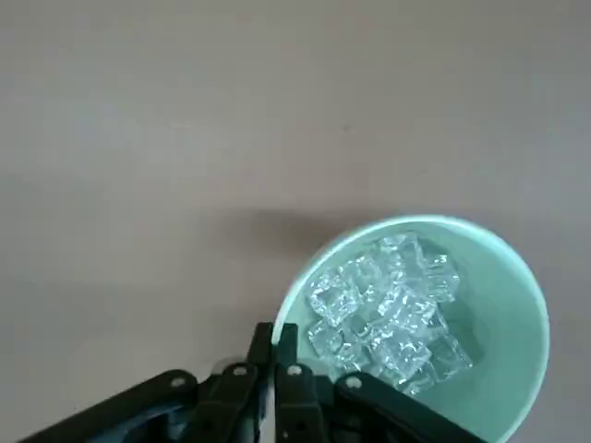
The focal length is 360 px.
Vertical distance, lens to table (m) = 0.24
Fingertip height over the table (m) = 0.09
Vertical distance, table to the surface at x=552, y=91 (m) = 0.00
